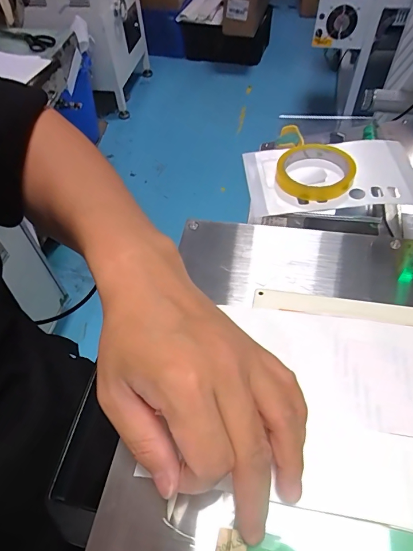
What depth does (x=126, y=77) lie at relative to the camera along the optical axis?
2.513m

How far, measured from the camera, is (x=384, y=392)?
21.9 centimetres

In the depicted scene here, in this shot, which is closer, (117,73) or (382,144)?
(382,144)

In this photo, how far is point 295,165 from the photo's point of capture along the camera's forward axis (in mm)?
512

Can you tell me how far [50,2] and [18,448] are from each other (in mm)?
2401

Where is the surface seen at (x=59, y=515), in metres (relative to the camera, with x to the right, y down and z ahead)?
(-0.087, 0.143, 0.203)

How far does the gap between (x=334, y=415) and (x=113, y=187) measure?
21.9cm

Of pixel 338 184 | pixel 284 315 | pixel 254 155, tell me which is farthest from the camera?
pixel 254 155

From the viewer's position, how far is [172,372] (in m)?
0.162

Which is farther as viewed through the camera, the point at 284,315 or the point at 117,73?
the point at 117,73

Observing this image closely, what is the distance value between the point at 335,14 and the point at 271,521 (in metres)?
2.111

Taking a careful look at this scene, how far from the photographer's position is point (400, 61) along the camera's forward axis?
1.901 meters

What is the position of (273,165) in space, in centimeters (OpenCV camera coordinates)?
(9.0, -14.7, 50.8)

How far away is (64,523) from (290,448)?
0.141 metres

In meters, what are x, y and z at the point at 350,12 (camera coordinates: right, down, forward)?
(0.626, -1.135, 1.705)

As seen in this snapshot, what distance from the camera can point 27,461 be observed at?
25.3 cm

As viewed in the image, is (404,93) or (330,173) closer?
(330,173)

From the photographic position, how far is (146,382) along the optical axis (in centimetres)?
16.5

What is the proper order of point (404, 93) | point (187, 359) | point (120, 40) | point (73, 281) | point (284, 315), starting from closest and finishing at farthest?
point (187, 359), point (284, 315), point (404, 93), point (73, 281), point (120, 40)

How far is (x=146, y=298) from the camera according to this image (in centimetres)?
19.2

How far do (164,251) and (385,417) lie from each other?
0.166 meters

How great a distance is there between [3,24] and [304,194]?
4.426 feet

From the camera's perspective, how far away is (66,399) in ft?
0.995
